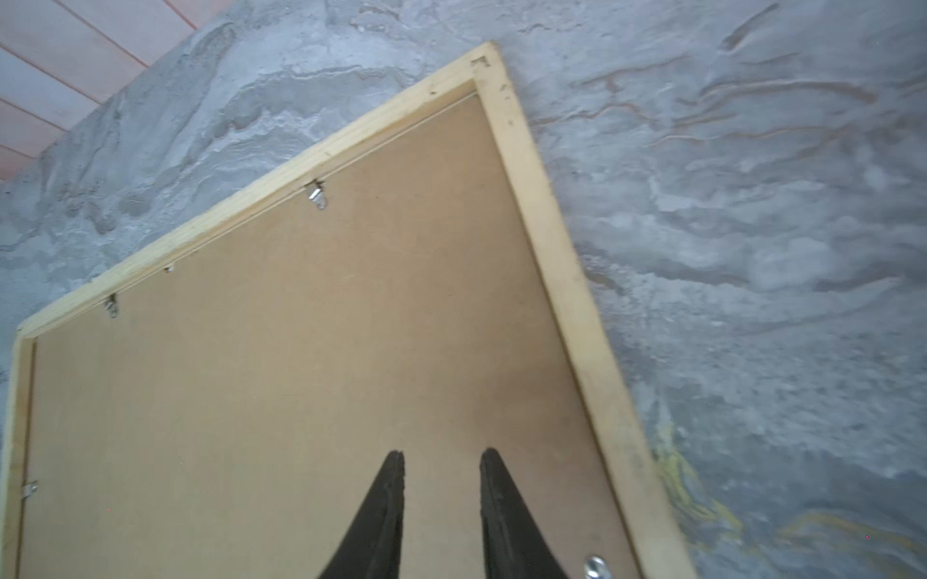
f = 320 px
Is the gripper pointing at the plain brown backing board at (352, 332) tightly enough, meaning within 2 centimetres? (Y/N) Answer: N
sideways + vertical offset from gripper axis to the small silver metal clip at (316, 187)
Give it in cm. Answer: left 7.0 centimetres, then up 4.9 centimetres
